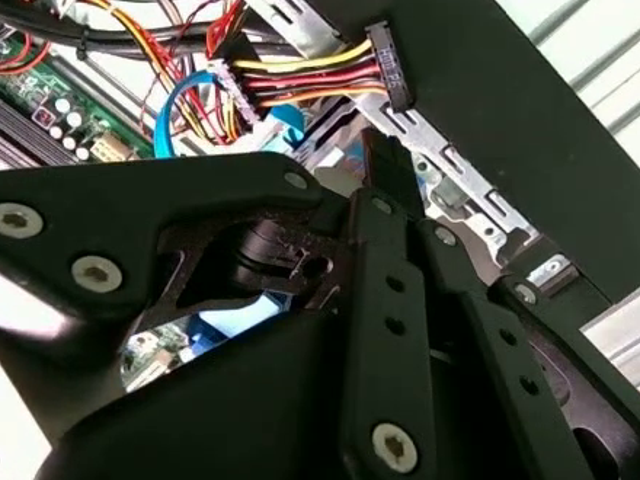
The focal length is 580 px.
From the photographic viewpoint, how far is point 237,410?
0.231 feet

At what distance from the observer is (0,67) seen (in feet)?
1.00

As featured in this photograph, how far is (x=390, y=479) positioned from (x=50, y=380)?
1.65 inches

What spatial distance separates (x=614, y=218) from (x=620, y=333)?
28.8 centimetres

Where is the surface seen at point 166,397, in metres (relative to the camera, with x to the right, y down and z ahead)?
(-0.018, 0.018, 0.068)

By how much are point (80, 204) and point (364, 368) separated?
4.5 centimetres

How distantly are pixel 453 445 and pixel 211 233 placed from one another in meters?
0.05

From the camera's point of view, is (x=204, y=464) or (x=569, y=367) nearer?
(x=204, y=464)

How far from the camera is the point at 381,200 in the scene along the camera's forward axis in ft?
0.42

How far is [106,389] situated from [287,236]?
1.86 inches

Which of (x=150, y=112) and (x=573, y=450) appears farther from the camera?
(x=150, y=112)

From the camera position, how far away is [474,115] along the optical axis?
0.17 metres

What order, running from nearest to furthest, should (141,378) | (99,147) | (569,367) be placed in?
(569,367) → (99,147) → (141,378)

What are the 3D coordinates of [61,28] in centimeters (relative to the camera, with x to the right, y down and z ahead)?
(-12.2, -10.0, 26.9)

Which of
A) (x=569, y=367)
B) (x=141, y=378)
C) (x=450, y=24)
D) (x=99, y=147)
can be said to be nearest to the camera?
(x=569, y=367)

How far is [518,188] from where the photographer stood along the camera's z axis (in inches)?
7.18

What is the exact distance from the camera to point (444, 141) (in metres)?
0.18

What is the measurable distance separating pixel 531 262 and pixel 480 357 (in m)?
0.12

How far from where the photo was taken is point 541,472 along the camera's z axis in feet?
0.23

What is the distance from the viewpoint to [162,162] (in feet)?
0.33

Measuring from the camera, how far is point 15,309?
6.9 cm

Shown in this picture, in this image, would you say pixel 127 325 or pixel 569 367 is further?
pixel 569 367

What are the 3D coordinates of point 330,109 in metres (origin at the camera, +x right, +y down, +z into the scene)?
(0.005, -0.058, 0.253)
